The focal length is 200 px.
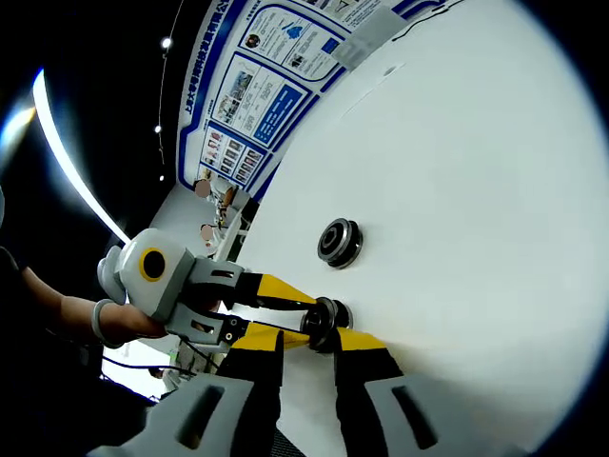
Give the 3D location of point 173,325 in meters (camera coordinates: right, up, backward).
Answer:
(-0.112, -0.075, -0.128)

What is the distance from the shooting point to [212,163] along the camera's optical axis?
3.24 metres

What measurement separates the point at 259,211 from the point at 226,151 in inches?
109.06

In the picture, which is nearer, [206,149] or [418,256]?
[418,256]

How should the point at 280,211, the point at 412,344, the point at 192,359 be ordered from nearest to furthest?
the point at 412,344, the point at 280,211, the point at 192,359

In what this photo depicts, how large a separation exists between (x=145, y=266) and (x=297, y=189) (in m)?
0.35

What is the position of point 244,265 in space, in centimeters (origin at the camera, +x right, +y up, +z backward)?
(-18.3, -8.5, -55.0)

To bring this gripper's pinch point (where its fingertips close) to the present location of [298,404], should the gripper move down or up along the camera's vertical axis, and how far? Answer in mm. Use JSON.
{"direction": "down", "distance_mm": 80}

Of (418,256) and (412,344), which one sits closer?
(412,344)

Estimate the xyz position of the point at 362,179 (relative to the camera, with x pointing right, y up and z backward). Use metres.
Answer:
(0.061, 0.063, -0.218)

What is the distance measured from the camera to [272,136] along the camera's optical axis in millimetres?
2533

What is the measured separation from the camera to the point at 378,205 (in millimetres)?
172

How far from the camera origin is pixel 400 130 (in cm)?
19.1

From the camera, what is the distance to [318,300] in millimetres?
147

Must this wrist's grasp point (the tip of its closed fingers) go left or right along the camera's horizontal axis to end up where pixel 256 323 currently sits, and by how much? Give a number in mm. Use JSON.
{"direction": "left", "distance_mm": 42}

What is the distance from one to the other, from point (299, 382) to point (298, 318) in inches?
2.67

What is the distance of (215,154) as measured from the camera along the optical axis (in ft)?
9.91

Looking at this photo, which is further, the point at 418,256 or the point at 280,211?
the point at 280,211

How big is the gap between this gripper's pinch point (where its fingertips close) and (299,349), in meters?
0.06

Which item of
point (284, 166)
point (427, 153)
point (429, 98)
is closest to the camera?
point (427, 153)

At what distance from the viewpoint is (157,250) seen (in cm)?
13.2

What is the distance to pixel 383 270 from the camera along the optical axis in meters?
0.13

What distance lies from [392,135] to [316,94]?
222.4cm

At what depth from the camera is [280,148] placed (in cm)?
269.2

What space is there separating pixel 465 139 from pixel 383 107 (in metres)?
0.20

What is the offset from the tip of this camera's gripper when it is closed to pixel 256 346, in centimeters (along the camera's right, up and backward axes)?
(-2.9, 0.9, 4.2)

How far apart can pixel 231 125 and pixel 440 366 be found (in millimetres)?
3108
